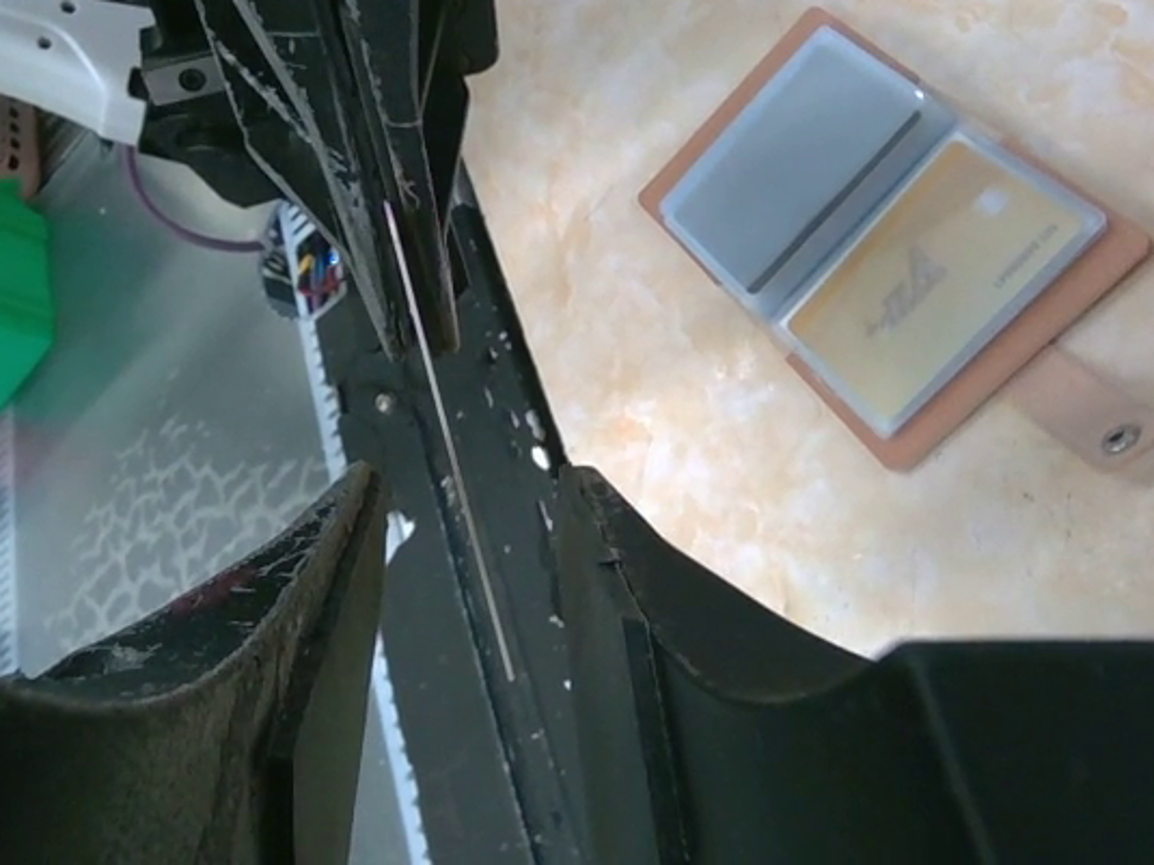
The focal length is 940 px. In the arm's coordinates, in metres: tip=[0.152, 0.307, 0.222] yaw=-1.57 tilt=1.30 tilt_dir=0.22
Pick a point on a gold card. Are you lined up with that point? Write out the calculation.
Gold card: pixel (930, 283)
Spot straight below the gripper: (885, 594)
Error right in the image ~ 0.033 m
Error up in the image ~ 0.098 m
Image right, in the arm's axes = (cos(yaw), sin(yaw)) = (cos(-1.57), sin(-1.57)) = (0.001, -1.000)
Image up, in the arm's axes = (-sin(yaw), cos(yaw)) = (1.000, 0.001)
Move = error right * image right + error up * image up = 0.033 * (0.001, -1.000) + 0.098 * (1.000, 0.001) = (0.098, -0.033) m
New position = tip + move = (0.152, 0.307) + (0.098, -0.033) = (0.250, 0.274) m
Distance to move = sqrt(0.098**2 + (-0.033)**2) = 0.103 m
Lined up (within 0.02 m)? 0.103 >= 0.02, so no
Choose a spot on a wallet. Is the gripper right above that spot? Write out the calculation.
Wallet: pixel (792, 154)
Spot straight below the gripper: (885, 594)
Error right in the image ~ -0.005 m
Error up in the image ~ 0.159 m
Image right, in the arm's axes = (cos(yaw), sin(yaw)) = (cos(-1.57), sin(-1.57)) = (0.001, -1.000)
Image up, in the arm's axes = (-sin(yaw), cos(yaw)) = (1.000, 0.001)
Move = error right * image right + error up * image up = -0.005 * (0.001, -1.000) + 0.159 * (1.000, 0.001) = (0.159, 0.005) m
New position = tip + move = (0.152, 0.307) + (0.159, 0.005) = (0.311, 0.312) m
Distance to move = sqrt(0.159**2 + 0.005**2) = 0.159 m
Lined up (within 0.02 m)? 0.159 >= 0.02, so no
